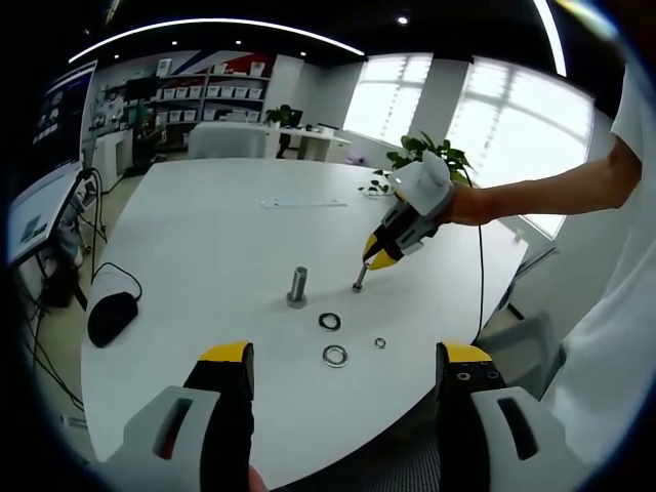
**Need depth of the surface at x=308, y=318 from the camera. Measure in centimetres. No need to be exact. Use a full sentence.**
The surface at x=308, y=318 sits 32 centimetres from the camera.

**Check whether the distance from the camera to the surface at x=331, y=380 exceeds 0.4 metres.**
Nope.

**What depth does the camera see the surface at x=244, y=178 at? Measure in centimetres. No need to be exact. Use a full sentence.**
The camera is separated from the surface at x=244, y=178 by 73 centimetres.

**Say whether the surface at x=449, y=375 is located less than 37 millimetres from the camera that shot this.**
Nope.

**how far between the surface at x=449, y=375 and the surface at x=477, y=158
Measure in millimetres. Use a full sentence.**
Going straight from the surface at x=449, y=375 to the surface at x=477, y=158 covers 2892 millimetres.

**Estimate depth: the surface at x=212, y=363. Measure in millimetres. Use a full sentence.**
Along the camera's viewing axis, the surface at x=212, y=363 is 80 millimetres out.

